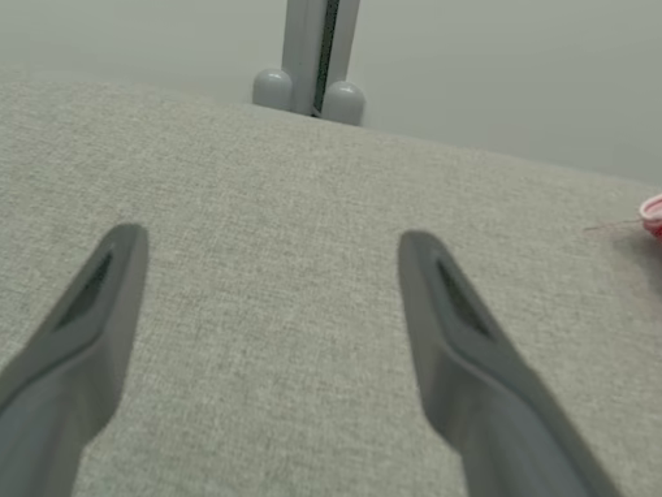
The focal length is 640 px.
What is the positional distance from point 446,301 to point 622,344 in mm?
155

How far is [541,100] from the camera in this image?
22.38 inches

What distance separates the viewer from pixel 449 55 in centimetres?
55.7

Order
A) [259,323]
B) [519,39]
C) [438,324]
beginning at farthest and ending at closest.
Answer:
1. [519,39]
2. [259,323]
3. [438,324]

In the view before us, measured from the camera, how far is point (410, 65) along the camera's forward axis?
571 mm

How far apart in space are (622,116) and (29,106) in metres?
0.482

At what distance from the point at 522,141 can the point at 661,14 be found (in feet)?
0.491

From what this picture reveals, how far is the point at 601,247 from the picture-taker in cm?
26.6

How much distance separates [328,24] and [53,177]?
39.1 centimetres

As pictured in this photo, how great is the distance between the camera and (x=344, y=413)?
0.182m

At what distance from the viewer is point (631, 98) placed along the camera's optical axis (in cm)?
55.0

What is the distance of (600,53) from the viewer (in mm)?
531

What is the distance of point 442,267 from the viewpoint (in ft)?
0.322

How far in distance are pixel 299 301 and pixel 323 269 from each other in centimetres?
1.9

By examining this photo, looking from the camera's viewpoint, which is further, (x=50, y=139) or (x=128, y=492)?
(x=50, y=139)

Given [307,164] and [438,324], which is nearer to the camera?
[438,324]

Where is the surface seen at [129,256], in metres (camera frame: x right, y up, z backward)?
(-0.031, -0.001, -0.094)

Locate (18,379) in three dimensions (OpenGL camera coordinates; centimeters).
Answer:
(-3.7, -1.5, -7.3)

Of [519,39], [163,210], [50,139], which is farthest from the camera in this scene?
[519,39]

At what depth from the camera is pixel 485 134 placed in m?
0.600

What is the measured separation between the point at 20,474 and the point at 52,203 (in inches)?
7.34

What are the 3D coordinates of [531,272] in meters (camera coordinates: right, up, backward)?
(0.074, -0.009, -0.244)

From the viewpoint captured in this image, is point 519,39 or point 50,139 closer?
point 50,139
